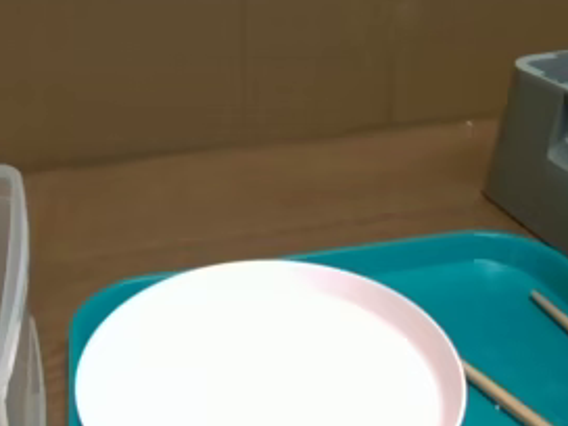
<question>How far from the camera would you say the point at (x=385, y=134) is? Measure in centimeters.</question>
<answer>I'd say 66.1cm.</answer>
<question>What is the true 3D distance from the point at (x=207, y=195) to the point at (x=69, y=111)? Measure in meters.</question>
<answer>They're about 0.146m apart.</answer>
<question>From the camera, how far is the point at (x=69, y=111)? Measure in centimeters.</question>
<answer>It's about 57.6cm away.</answer>
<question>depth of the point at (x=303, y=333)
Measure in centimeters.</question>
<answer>37.5cm, roughly.</answer>
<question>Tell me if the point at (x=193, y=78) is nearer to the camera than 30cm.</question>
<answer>Nope.</answer>
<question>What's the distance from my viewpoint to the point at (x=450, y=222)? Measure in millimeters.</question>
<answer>Around 512mm.</answer>
